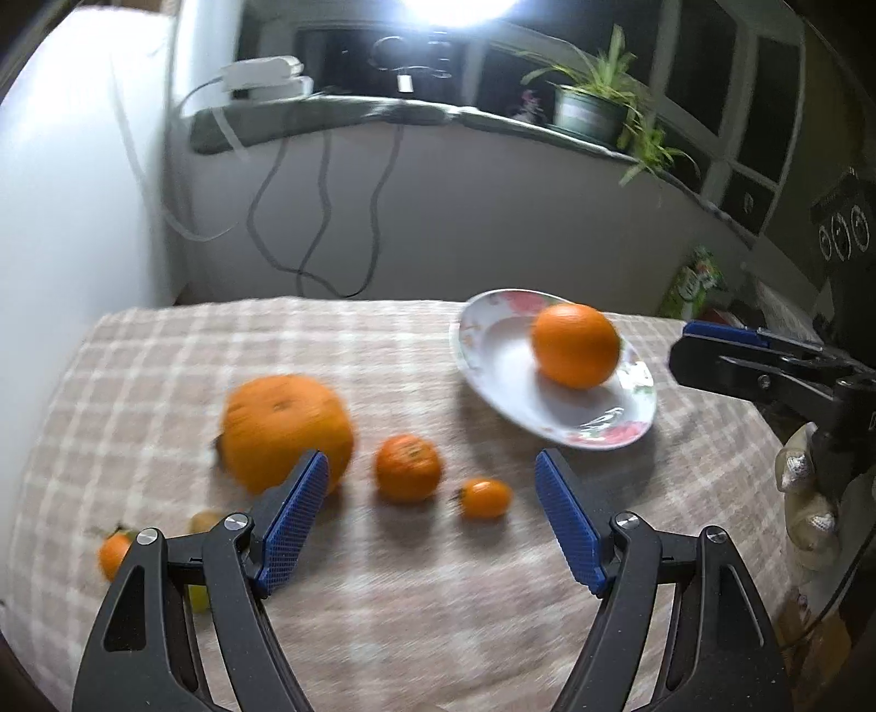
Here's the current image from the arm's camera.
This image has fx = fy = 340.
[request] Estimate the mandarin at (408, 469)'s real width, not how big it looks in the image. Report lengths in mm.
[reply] ~38 millimetres
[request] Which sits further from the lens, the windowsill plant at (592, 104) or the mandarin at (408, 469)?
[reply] the windowsill plant
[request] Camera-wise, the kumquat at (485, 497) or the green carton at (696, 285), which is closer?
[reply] the kumquat
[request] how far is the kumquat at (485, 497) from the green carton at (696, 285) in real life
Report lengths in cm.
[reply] ~89 centimetres
